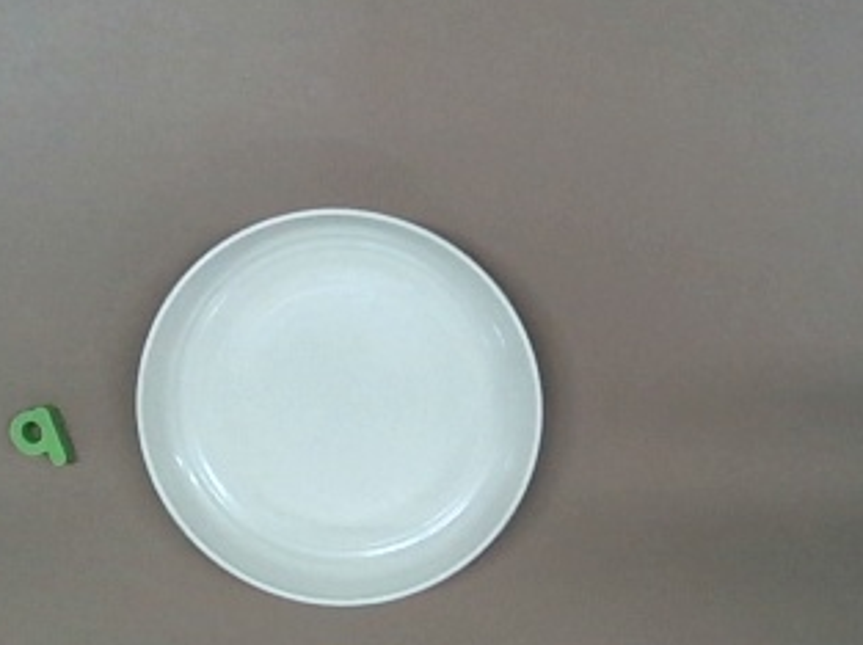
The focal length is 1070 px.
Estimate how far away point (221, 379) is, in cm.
54.0
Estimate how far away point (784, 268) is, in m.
0.525
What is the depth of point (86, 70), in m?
0.529
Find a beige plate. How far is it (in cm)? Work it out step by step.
Location: (343, 409)
Endpoints: (136, 407), (541, 407)
Size in the image = 541 - 136 = 405 px
True size ~ 19.9 cm
Distance from the camera = focal length * true size / size in the image = 1070 * 19.9 / 405 = 52.6 cm
